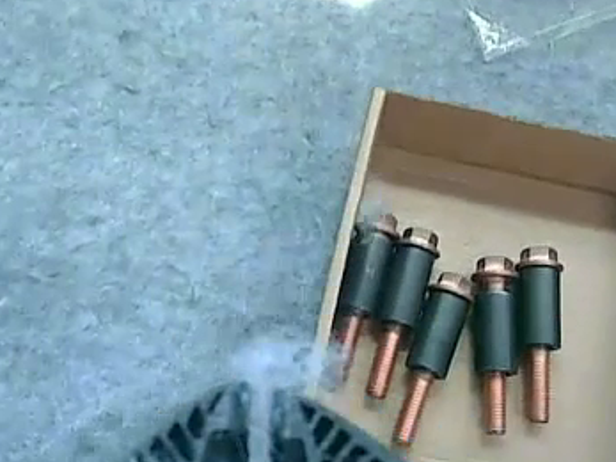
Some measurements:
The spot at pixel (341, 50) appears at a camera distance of 16 inches.
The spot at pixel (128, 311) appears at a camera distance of 14 inches.
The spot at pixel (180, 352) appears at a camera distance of 13 inches.
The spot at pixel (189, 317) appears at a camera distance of 14 inches.
